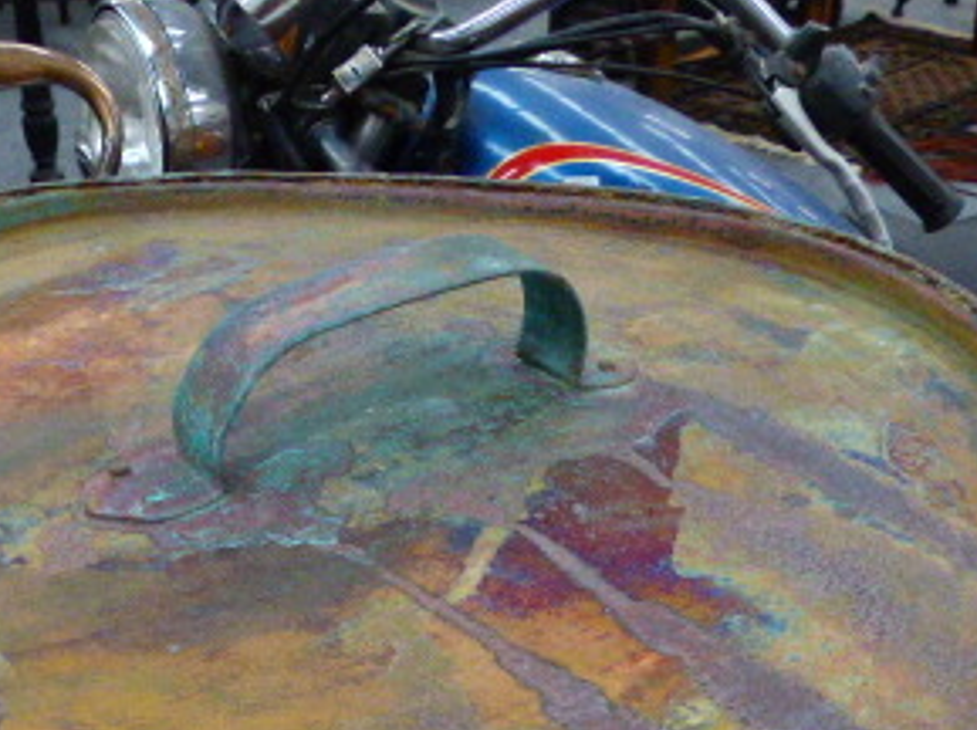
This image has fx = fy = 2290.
Please give distance of the lid handle at pixel [316, 315] from the surface at [221, 694]. Give it in inches. Roughly is fine. Tell me briefly.
Close to 5 inches.
closer to camera: the surface at [755, 258] or the surface at [221, 694]? Tell me briefly.
Pretty sure it's the surface at [221, 694].
What's the z-distance of the lid handle at pixel [316, 315] from the camera (inches)? Roughly is fine. Tell me briefly.
27 inches, roughly.
distance from camera to the surface at [796, 674] (inches)? Roughly is fine. Tell me briefly.
About 26 inches.
What's the distance to the surface at [99, 589] from the camera position (inches)? Roughly is fine. Tell me briefly.
Depth: 27 inches.
Determine the distance from the surface at [99, 589] to the surface at [796, 674]. Give it in inches. Roughly is fine. Tell me briefly.
They're about 8 inches apart.
